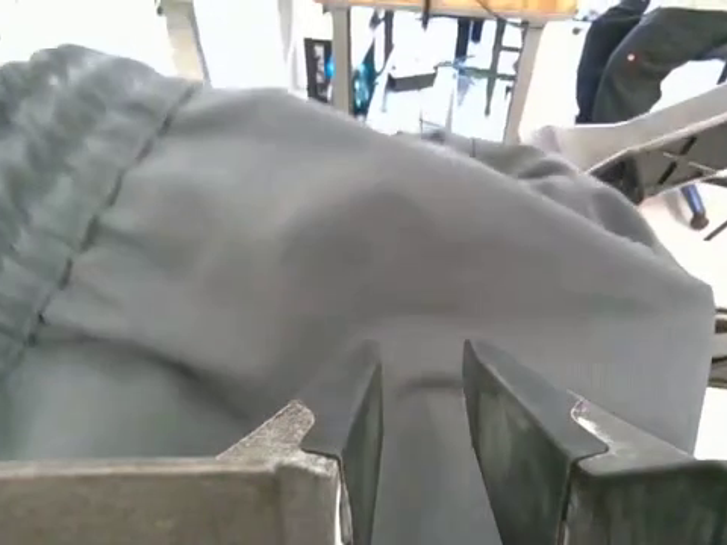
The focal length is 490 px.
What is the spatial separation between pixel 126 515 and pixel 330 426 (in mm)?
33

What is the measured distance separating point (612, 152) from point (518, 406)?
9.92 inches

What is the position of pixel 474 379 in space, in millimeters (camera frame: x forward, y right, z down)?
(95, 22, 21)

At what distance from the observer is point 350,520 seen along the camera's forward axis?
0.067 m

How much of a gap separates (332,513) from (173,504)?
0.023 m

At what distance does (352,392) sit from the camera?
0.077m

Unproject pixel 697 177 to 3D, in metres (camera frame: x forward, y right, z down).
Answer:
(0.274, 0.191, -0.054)

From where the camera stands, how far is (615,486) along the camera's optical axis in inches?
1.92

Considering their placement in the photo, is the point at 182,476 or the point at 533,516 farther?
the point at 533,516

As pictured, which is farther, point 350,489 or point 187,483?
point 350,489

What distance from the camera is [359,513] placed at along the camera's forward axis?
74mm

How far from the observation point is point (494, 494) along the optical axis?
8.5 cm

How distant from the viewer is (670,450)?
5.9 cm

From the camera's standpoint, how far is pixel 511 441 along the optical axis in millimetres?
76

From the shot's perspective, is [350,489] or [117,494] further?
[350,489]

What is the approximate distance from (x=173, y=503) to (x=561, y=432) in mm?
49

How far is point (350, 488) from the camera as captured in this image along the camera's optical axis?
6.5 cm
